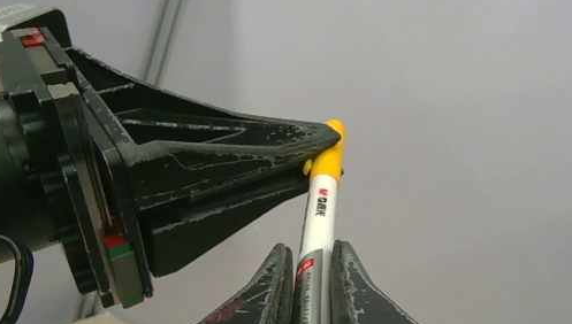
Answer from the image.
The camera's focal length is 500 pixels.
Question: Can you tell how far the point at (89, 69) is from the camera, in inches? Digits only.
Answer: 7.8

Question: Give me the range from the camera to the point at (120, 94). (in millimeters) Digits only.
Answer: 194

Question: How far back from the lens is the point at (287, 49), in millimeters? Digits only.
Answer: 800

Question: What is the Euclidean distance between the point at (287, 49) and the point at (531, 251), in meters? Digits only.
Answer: 0.471

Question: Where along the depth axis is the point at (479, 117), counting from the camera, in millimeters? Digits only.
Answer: 679

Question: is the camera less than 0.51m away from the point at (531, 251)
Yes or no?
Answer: no

